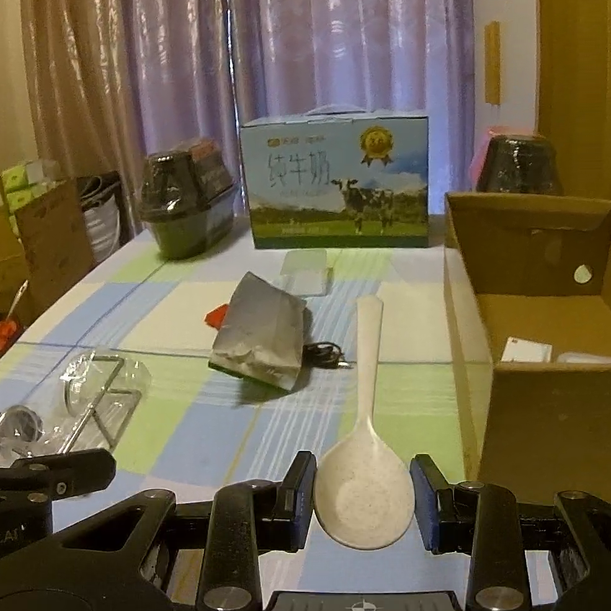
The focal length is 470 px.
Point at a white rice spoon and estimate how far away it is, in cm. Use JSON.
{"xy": [365, 483], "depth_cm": 14.3}
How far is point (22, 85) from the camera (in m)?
1.36
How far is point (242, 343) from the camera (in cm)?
40.3
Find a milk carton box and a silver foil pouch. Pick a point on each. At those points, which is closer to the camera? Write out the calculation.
Milk carton box: at (337, 185), depth ~ 63.8 cm
Silver foil pouch: at (262, 337), depth ~ 41.7 cm
Comparison: 41.7 < 63.8
Closer: silver foil pouch
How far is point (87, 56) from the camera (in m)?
1.32
